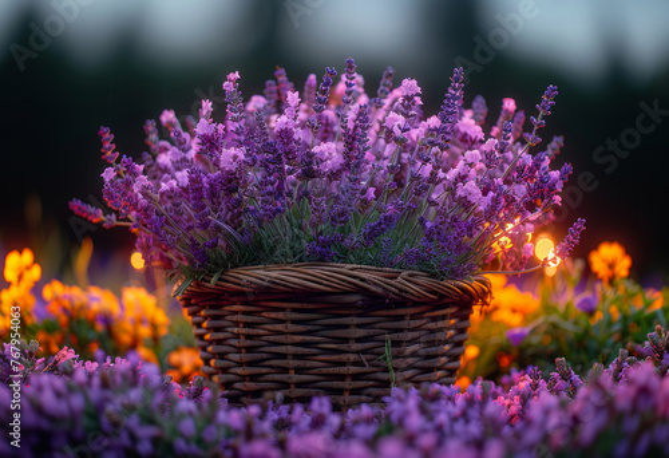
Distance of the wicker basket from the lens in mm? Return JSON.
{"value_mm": 859}

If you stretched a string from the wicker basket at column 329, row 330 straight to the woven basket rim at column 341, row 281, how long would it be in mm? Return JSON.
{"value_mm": 59}

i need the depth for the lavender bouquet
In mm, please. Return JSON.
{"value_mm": 890}

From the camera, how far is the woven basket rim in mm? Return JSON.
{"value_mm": 825}

